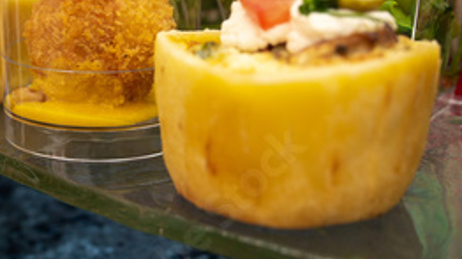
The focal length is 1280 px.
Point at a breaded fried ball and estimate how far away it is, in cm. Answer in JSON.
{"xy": [97, 41], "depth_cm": 33.7}
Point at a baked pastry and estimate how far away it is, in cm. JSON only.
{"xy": [293, 115], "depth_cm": 28.5}
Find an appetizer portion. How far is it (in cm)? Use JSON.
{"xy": [81, 2], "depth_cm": 33.7}
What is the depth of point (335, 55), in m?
0.290
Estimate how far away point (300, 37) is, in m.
0.296
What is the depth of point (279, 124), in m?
0.286
